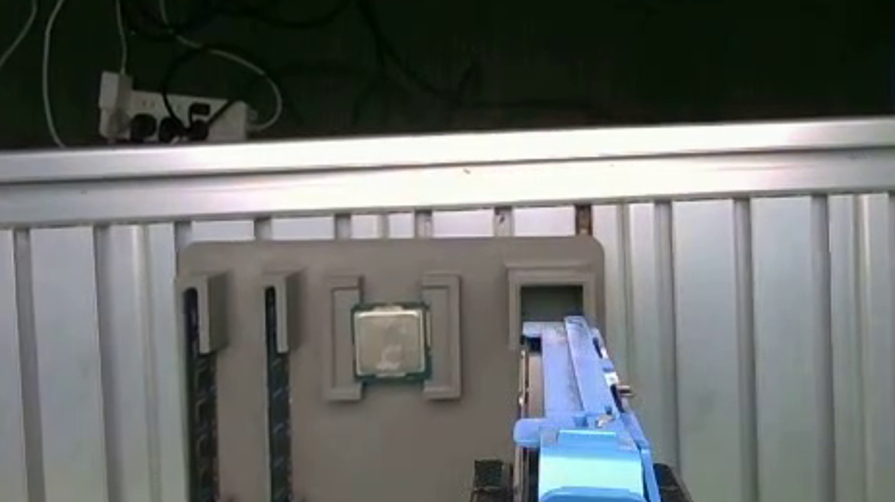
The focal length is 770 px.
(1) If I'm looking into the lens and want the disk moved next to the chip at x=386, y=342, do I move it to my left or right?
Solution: right
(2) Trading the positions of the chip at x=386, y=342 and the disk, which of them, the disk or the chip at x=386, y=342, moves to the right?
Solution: the chip
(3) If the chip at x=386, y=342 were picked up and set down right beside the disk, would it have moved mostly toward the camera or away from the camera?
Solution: toward the camera
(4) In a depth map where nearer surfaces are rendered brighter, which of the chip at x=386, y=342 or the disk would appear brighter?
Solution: the disk
